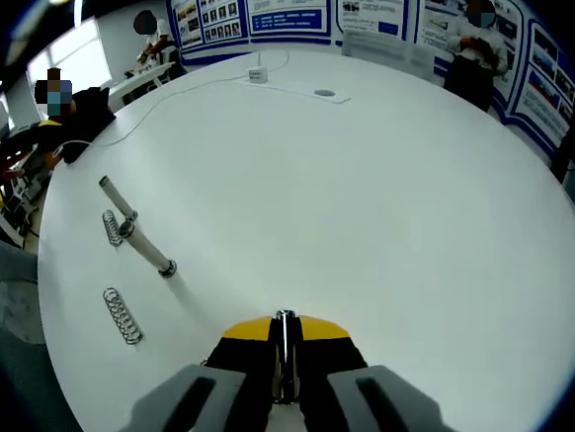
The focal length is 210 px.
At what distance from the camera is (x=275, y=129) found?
25.7 centimetres

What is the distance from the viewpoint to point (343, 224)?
162 mm

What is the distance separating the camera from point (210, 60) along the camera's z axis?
8.849ft

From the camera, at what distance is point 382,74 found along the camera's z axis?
1.647 feet

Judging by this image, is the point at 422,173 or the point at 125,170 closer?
the point at 422,173

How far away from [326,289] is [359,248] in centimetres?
4.0

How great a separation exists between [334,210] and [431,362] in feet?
0.474

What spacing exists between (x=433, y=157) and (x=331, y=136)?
0.463ft

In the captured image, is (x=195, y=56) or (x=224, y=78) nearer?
(x=224, y=78)

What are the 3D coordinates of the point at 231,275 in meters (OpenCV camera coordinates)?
(-0.040, 0.042, 0.140)

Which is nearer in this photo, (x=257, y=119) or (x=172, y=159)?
(x=172, y=159)

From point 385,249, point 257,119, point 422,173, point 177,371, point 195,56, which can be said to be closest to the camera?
point 177,371

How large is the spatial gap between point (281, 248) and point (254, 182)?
7.7 centimetres

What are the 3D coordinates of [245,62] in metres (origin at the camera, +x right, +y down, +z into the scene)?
(-0.159, -0.586, 0.628)

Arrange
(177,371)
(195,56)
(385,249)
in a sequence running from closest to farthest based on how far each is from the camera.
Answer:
(177,371)
(385,249)
(195,56)

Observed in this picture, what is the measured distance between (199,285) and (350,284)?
0.350 feet

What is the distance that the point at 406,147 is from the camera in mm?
230

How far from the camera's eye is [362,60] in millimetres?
657

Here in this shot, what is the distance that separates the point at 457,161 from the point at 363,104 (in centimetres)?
19.0

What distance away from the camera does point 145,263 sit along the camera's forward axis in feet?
0.480

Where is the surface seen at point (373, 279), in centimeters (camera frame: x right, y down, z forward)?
(6.1, 4.4, 13.3)

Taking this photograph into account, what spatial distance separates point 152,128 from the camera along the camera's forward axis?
31.7 cm

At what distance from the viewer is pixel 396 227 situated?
0.516ft
